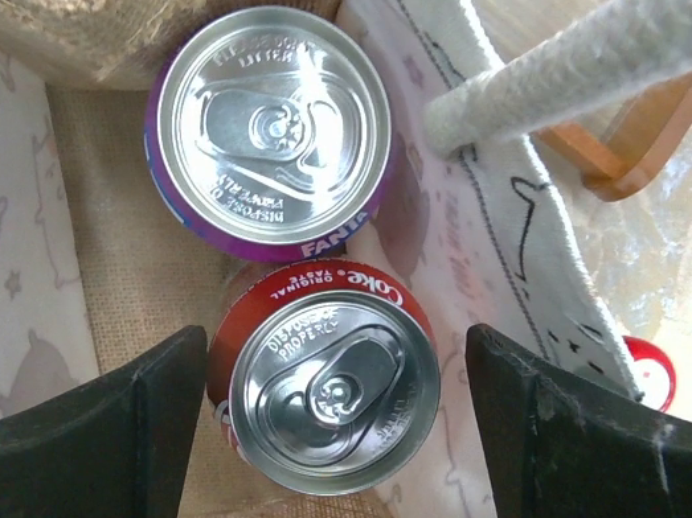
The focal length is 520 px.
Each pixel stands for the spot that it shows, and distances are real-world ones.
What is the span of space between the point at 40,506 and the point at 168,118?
8.2 cm

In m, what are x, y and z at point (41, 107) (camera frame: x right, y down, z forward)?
(-0.117, -0.058, 0.200)

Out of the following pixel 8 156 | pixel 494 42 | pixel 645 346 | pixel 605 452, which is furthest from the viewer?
pixel 494 42

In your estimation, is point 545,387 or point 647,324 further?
point 647,324

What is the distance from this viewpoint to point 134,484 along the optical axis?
0.310ft

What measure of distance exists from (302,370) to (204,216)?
44 millimetres

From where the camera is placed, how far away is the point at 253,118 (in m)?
0.120

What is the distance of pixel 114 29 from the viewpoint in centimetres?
9.4

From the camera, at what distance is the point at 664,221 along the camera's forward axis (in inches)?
10.68

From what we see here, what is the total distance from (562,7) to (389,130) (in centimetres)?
17.5

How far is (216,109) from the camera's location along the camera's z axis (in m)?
0.119

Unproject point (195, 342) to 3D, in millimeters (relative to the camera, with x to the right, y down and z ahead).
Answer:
(-40, 22, 135)

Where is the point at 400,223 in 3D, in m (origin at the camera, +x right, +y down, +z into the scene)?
(0.017, -0.011, 0.162)

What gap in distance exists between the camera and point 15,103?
6.91 inches

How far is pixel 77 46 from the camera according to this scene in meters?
0.102

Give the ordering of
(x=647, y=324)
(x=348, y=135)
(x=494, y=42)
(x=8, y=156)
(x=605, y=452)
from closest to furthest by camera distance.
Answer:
(x=605, y=452), (x=348, y=135), (x=8, y=156), (x=494, y=42), (x=647, y=324)

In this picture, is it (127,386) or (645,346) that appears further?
(645,346)

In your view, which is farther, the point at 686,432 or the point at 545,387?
the point at 545,387

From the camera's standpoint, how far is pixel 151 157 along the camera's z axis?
0.406 feet

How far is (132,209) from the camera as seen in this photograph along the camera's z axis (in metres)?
0.225

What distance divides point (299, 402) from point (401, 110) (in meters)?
0.076

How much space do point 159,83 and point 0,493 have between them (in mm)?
88

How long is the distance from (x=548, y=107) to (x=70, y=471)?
0.087 metres
